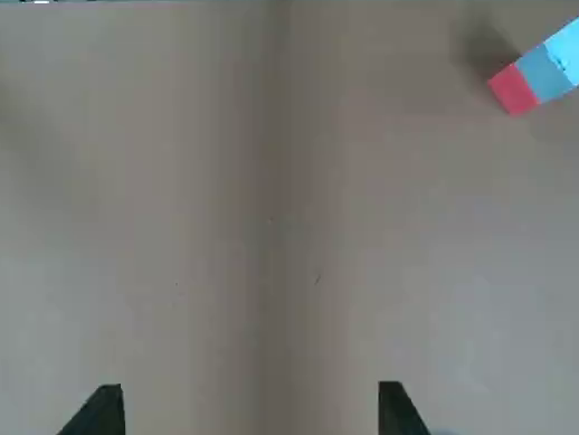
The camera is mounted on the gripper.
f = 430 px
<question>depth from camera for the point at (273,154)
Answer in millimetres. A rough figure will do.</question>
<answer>roughly 568 millimeters</answer>
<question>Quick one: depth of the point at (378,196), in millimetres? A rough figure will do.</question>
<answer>roughly 570 millimeters</answer>
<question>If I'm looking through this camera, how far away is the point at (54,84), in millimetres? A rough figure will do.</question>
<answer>roughly 565 millimeters</answer>
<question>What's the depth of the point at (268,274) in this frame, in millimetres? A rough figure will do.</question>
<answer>roughly 566 millimeters</answer>
